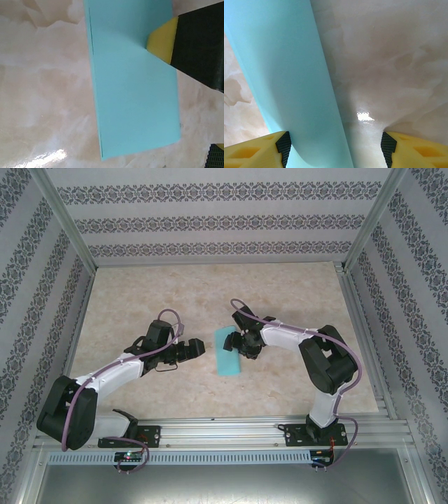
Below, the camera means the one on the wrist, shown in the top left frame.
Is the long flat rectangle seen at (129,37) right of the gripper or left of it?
Right.
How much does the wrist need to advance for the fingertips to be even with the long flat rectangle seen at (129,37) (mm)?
145 mm.
